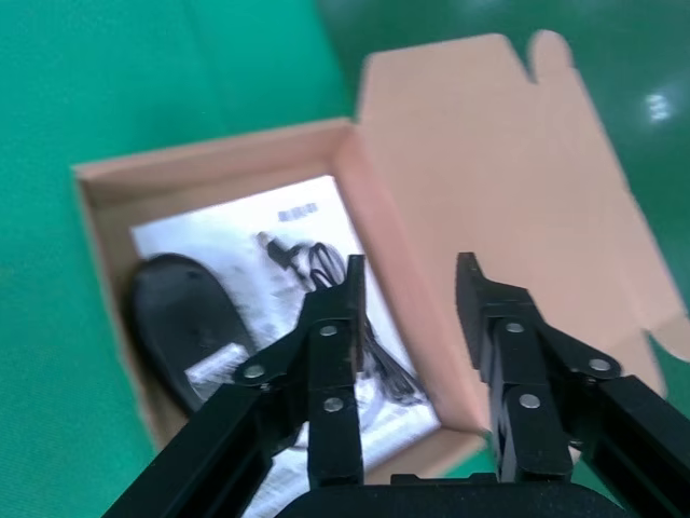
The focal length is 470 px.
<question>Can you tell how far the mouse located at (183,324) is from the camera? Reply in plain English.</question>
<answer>Relative to the camera, the mouse located at (183,324) sits at a depth of 28.3 centimetres.</answer>
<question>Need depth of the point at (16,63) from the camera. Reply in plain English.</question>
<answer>Seen from the camera, the point at (16,63) lies at a depth of 32.3 centimetres.</answer>
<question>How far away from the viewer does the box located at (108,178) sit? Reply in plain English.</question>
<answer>The z-distance from the camera to the box located at (108,178) is 27.8 centimetres.</answer>
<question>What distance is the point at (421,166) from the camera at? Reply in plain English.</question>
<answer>In this image, the depth of the point at (421,166) is roughly 31.2 centimetres.</answer>
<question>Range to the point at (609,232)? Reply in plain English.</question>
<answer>The estimated depth of the point at (609,232) from the camera is 35.7 centimetres.</answer>
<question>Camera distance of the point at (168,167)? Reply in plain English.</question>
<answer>The depth of the point at (168,167) is 28.9 centimetres.</answer>
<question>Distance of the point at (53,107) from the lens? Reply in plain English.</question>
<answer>From where the picture was taken, the point at (53,107) is about 32.2 centimetres away.</answer>
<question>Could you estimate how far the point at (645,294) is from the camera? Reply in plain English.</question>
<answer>The point at (645,294) sits 35.3 centimetres from the camera.</answer>
